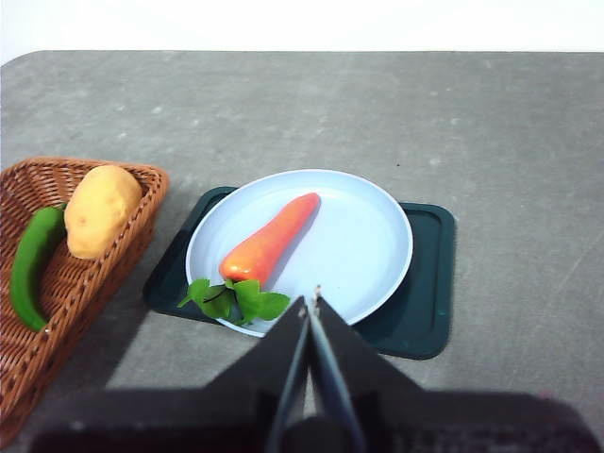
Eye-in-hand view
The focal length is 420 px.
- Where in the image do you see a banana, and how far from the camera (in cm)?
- not visible
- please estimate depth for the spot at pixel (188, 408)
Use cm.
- 5 centimeters
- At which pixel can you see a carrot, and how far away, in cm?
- (269, 241), 37 centimeters
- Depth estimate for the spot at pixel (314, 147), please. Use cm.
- 53 centimeters
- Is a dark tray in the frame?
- yes
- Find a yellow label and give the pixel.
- not in view
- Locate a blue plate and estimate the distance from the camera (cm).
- (368, 237), 40 centimeters
